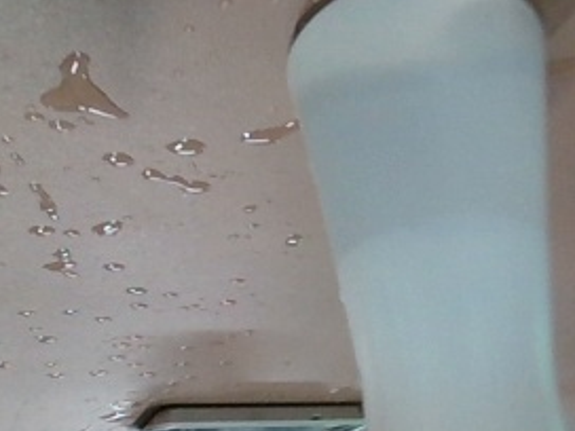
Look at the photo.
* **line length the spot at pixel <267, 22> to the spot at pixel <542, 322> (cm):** 10.5
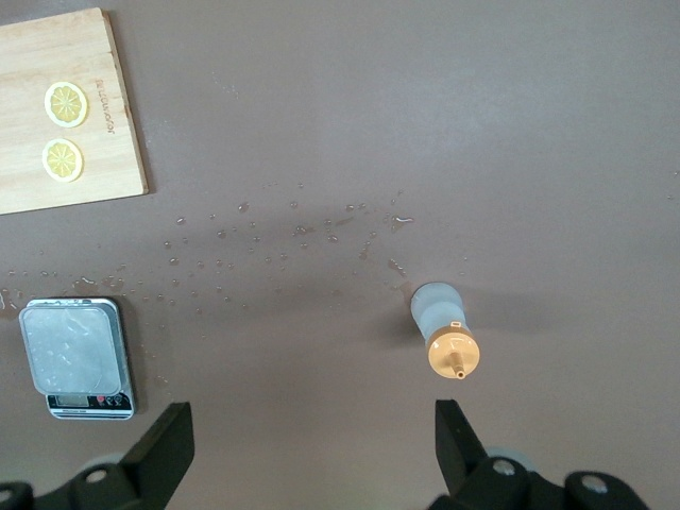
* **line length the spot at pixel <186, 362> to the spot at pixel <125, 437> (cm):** 18.6
